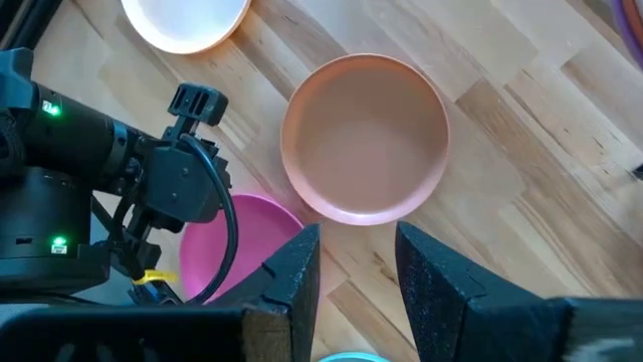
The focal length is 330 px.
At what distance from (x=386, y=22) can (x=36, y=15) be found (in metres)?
0.48

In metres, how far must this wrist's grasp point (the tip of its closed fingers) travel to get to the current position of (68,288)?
0.19

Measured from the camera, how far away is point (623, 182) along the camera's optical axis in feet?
1.04

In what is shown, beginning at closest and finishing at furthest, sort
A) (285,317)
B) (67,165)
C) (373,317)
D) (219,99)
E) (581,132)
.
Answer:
1. (285,317)
2. (67,165)
3. (219,99)
4. (581,132)
5. (373,317)

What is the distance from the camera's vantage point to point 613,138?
0.32 metres

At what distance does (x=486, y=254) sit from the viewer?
35.8cm

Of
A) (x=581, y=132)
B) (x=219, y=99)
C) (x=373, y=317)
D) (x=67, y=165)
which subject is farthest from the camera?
(x=373, y=317)

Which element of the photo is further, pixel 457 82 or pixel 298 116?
pixel 298 116

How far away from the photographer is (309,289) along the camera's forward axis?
0.257 feet

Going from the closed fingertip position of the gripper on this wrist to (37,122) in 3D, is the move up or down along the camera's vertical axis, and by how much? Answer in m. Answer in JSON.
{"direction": "up", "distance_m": 0.054}

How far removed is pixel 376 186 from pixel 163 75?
1.031 ft

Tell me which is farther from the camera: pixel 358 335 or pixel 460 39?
pixel 358 335

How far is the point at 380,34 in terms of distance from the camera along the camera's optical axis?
1.162 ft

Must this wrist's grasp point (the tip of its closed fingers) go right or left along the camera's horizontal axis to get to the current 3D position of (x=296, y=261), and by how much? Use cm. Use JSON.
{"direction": "left", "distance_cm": 1.7}

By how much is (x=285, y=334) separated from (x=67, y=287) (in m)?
0.20

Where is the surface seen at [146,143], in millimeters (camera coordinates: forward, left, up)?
(249, 139, 30)

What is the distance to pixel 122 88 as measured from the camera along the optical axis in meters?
0.45

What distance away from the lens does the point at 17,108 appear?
0.608 feet

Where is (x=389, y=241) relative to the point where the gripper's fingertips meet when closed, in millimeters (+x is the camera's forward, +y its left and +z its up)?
(274, -63, -52)

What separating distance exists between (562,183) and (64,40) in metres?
0.66

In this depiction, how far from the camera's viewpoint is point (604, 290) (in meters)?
0.34

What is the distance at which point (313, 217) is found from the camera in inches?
15.85

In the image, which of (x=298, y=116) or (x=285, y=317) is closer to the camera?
(x=285, y=317)

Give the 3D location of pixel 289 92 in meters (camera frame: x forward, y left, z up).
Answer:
(0.388, 0.044, 0.107)

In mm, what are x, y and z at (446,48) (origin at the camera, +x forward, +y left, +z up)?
(340, -125, 139)

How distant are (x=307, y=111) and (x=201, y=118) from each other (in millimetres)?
131

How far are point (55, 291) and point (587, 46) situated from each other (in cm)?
46.9
